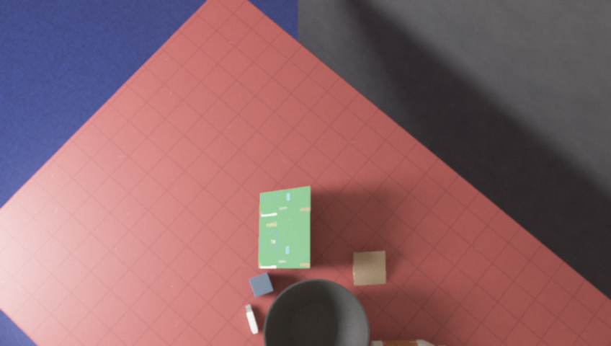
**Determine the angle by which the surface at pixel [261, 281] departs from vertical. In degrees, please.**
90

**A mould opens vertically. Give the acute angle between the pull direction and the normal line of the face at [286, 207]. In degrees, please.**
44

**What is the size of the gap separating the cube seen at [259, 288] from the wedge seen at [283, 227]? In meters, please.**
0.007

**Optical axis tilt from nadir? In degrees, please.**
11

